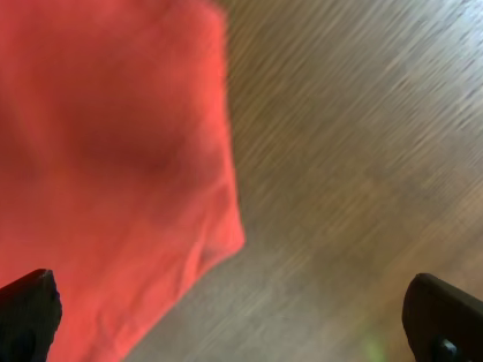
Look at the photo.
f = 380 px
the red cloth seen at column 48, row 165 fingertip range - 10.4 cm
